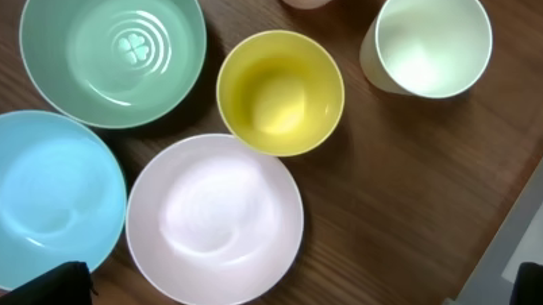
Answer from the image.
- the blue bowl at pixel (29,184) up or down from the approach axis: down
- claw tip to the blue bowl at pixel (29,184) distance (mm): 309
